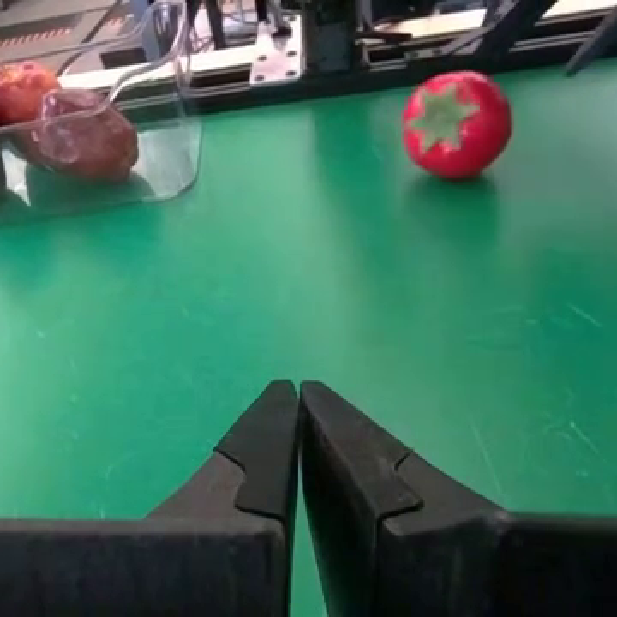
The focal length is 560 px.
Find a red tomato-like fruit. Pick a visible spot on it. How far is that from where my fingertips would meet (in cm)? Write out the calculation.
Where the fingertips would meet: at (301, 410), depth ≈ 11.0 cm
Red tomato-like fruit: at (458, 127), depth ≈ 36.3 cm
Forward = object depth − fingertip depth = 36.3 − 11.0 = 25.3 cm
Right of the fingertips ≈ 12.7 cm
Down from the fingertips ≈ -14.1 cm
Straight-line distance = √(forward² + right² + down²) = √(25.3² + 12.7² + (-14.1)²) = 31.6 cm
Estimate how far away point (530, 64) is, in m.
0.50
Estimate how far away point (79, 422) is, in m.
0.30
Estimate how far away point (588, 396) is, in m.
0.25
